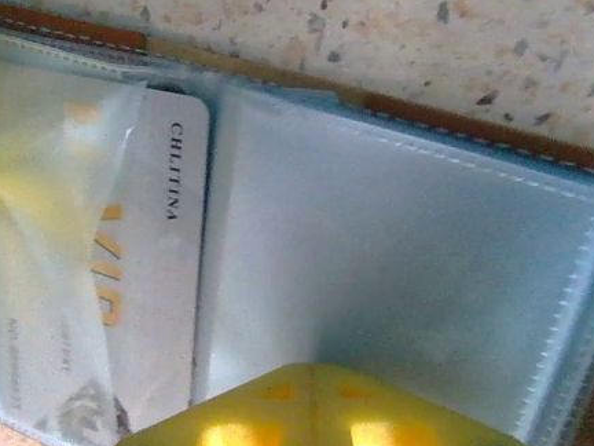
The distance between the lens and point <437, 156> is three inches.
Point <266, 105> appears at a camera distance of four inches.
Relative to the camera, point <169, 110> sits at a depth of four inches.
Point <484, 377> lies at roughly four inches from the camera.
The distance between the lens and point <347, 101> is four inches.
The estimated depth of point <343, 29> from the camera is three inches.
